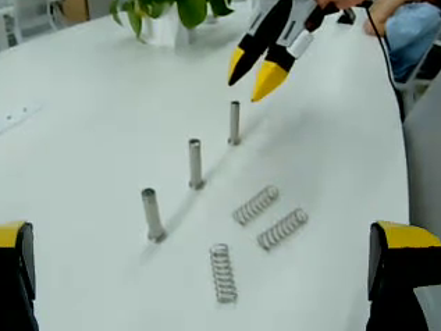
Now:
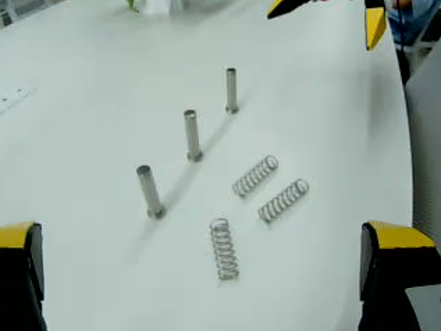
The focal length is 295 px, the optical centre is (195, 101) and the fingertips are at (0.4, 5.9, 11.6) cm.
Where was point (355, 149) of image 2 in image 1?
[354, 182]
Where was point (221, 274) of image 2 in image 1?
[220, 297]
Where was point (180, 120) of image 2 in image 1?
[184, 148]
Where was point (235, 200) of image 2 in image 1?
[235, 227]
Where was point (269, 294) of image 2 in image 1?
[266, 317]
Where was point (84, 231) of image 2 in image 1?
[83, 249]
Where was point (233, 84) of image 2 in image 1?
[236, 117]
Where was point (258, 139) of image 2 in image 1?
[259, 170]
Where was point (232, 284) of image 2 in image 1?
[230, 307]
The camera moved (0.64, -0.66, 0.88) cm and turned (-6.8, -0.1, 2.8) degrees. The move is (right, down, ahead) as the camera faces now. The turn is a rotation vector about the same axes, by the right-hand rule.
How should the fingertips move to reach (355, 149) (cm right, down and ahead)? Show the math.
Match in image 1: (354, 182)
Lens distortion: too large to triangulate
Estimated depth: about 29.5 cm
Right of the camera: about 18.1 cm
Down from the camera: about 5.5 cm
From the fingertips = (right, down, depth) - fingertips = (18.1, 5.5, 29.5) - (0.4, 5.9, 11.6) = (17.7, -0.4, 17.9) cm
Between the fingers? no
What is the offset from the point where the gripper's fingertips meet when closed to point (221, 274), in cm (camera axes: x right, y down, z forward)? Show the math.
Match in image 1: (220, 297)
Lens distortion: too large to triangulate
Estimated depth: about 19.8 cm
Right of the camera: about 2.0 cm
Down from the camera: about 13.4 cm
From the fingertips = (right, down, depth) - fingertips = (2.0, 13.4, 19.8) - (0.4, 5.9, 11.6) = (1.6, 7.5, 8.2) cm
Between the fingers? no
